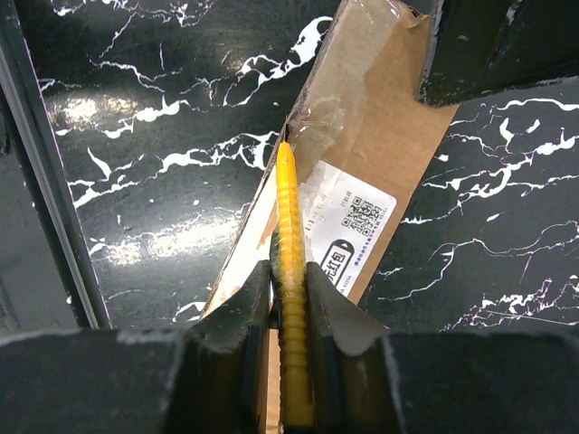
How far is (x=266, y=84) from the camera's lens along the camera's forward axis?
0.23 meters

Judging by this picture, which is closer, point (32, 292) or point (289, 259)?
point (289, 259)

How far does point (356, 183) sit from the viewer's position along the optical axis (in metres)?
0.17

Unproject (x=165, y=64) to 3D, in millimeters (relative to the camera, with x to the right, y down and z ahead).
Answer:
(-83, -101, 227)

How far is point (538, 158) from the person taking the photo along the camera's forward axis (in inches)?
10.01

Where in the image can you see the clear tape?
(346, 76)

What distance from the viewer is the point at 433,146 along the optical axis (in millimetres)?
175

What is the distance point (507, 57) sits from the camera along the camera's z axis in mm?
126

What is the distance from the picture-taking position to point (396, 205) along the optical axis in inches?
7.04

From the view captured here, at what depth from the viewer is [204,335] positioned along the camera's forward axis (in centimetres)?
7.2

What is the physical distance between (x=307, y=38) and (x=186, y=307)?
8.04 inches

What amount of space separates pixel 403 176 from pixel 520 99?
0.460ft

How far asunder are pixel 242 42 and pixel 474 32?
0.15 metres

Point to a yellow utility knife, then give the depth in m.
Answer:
[287,208], 0.136 m

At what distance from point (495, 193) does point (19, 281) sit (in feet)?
1.13

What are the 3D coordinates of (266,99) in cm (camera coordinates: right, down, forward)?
(-1.8, -8.1, 23.5)

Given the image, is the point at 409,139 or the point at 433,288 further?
the point at 433,288

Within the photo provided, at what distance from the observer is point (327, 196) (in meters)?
0.17

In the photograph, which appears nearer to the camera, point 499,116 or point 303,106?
point 303,106
